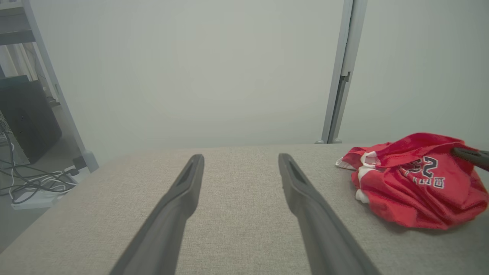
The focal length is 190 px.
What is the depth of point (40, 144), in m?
1.297
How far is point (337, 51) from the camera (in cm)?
63.0
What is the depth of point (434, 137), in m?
0.241
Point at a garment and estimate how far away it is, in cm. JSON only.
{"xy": [420, 186], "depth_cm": 21.0}
